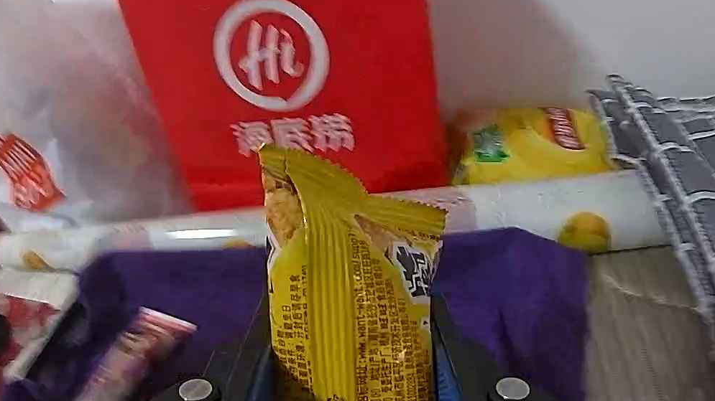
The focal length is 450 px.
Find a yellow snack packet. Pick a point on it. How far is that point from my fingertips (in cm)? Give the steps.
Where the fingertips would meet: pixel (356, 316), depth ≈ 12.9 cm
Yellow snack packet: pixel (353, 260), depth ≈ 9.5 cm
Ahead = object depth - fingertip depth = 9.5 - 12.9 = -3.4 cm
Right of the fingertips ≈ -0.1 cm
Down from the fingertips ≈ -2.2 cm
Straight-line distance = √(ahead² + right² + down²) = √((-3.4)² + (-0.1)² + (-2.2)²) = 4.1 cm
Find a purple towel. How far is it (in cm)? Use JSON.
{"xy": [512, 289], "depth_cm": 25.2}
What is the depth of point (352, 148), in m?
0.330
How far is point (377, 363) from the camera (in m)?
0.088
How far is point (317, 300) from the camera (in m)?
0.091
